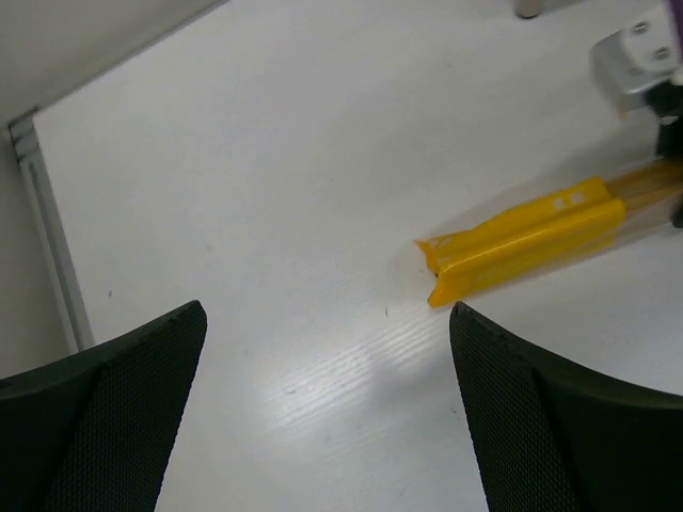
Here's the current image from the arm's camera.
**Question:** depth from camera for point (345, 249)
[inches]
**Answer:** 16.0 inches.

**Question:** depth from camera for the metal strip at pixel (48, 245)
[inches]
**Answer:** 19.6 inches.

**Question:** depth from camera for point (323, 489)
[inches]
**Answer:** 14.3 inches.

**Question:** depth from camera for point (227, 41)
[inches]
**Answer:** 19.5 inches.

